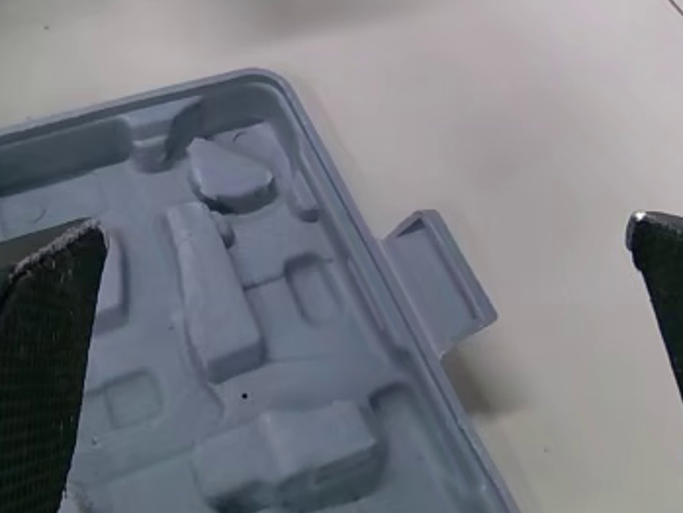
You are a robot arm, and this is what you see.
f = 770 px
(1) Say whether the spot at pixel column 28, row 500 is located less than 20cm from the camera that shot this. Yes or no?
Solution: Yes.
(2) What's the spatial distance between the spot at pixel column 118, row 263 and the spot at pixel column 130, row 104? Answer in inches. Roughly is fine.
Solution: Approx. 2in.
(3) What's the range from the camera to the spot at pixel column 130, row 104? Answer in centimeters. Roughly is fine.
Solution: Approx. 25cm.
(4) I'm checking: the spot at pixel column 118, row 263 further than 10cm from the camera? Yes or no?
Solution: Yes.
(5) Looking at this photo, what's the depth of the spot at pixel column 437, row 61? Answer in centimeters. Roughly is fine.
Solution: Approx. 31cm.
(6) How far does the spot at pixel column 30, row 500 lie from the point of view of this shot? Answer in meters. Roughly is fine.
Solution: Approx. 0.07m.
